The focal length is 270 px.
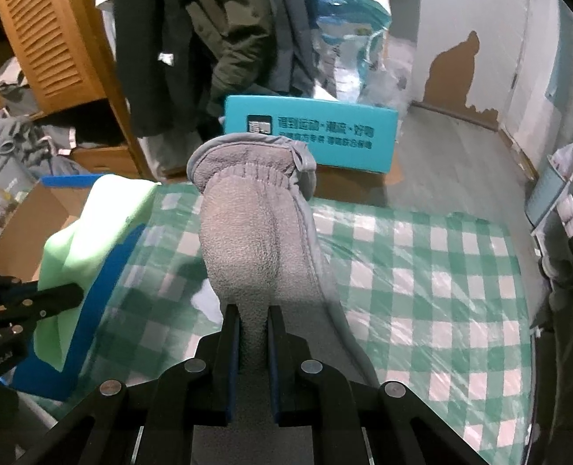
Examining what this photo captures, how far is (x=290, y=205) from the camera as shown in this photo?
0.512ft

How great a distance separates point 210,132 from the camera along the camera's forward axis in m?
0.882

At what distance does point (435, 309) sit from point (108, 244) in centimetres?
37.0

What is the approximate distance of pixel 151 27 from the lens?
42.4 cm

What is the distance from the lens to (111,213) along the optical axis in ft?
0.512

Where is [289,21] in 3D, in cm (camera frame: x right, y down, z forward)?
(2.0, -39.4, 39.8)

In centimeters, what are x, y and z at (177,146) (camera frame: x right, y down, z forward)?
(-34.9, -28.8, 81.0)

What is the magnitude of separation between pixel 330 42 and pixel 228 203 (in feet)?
1.519

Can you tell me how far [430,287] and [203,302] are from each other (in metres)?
0.303

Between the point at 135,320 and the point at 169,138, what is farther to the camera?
the point at 169,138

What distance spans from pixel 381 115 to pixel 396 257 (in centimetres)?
28.4

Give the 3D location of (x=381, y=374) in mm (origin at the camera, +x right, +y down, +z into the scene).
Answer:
(115, 163, 275)

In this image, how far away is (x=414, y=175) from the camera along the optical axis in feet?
3.304

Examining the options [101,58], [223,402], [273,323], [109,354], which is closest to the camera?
[223,402]

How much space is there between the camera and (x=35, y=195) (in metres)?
0.334

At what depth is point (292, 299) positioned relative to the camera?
13.4 cm

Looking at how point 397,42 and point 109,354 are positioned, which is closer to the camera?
point 109,354

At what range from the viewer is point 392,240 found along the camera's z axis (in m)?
0.368

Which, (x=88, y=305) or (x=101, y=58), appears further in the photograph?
(x=101, y=58)

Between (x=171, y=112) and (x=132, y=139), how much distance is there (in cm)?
31.5

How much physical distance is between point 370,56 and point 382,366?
1.637 ft

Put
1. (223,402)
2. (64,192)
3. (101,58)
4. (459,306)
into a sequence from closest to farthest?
(223,402) < (459,306) < (64,192) < (101,58)

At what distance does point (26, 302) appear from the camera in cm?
10.2
